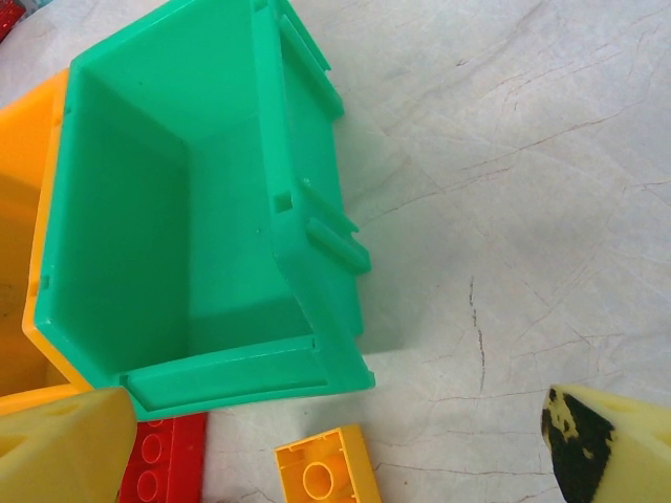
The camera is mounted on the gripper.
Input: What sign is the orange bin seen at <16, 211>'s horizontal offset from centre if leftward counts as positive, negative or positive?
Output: positive
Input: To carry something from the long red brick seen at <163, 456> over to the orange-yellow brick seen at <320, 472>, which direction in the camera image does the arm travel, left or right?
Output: right
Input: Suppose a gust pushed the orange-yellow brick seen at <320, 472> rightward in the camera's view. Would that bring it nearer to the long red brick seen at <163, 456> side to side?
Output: no
